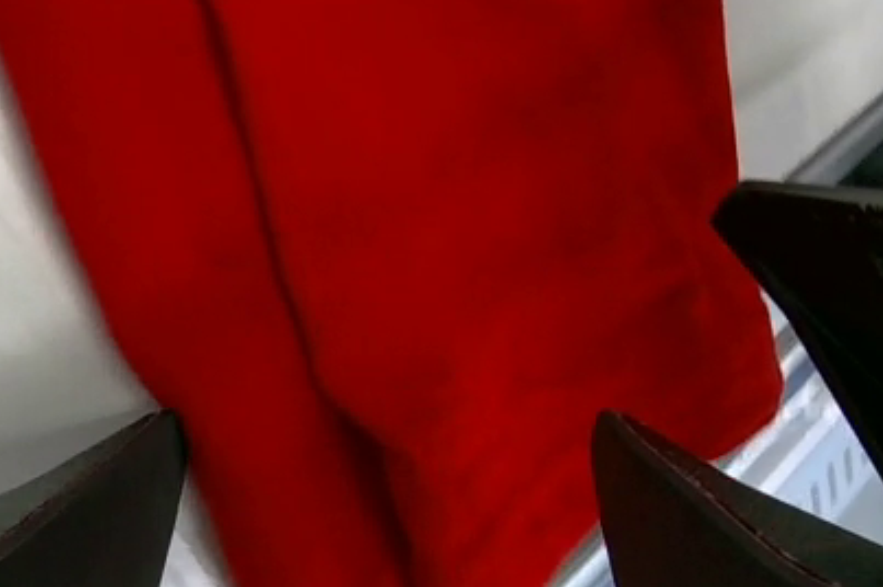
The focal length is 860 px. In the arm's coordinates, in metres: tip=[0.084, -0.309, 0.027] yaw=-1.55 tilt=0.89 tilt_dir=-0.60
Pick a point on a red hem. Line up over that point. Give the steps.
Red hem: pixel (408, 452)
Going straight down, the gripper lands at: (304, 394)
Gap right in the picture ≈ 0.021 m
Gap up in the picture ≈ -0.014 m
Picture right, in the arm's axes = (cos(yaw), sin(yaw)) = (cos(-1.55), sin(-1.55)) = (0.021, -1.000)
Picture up, in the arm's axes = (-sin(yaw), cos(yaw)) = (1.000, 0.021)
Move = gap right · picture right + gap up · picture up = 0.021 · (0.021, -1.000) + (-0.014) · (1.000, 0.021) = (-0.014, -0.021) m
New position = tip + move = (0.084, -0.309) + (-0.014, -0.021) = (0.070, -0.330) m
Distance to move = √((-0.014)² + (-0.021)²) = 0.025 m
Lined up to begin with (within 0.02 m)? 0.025 ≥ 0.02, so no
